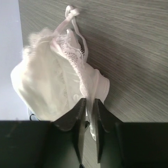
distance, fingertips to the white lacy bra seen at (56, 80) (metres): 0.06
